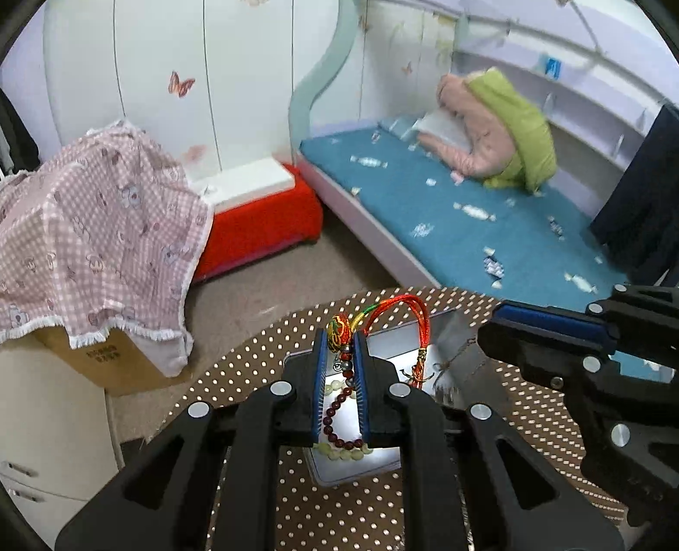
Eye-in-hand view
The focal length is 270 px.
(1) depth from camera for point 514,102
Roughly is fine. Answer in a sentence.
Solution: From where the picture was taken, point 514,102 is about 82cm away.
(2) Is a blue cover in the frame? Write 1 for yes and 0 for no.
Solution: 1
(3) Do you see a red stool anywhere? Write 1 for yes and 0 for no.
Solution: 1
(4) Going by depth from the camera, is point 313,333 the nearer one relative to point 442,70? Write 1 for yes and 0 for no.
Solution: 1
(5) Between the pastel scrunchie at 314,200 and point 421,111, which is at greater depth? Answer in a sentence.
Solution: No pastel scrunchie in view, so I can't say.
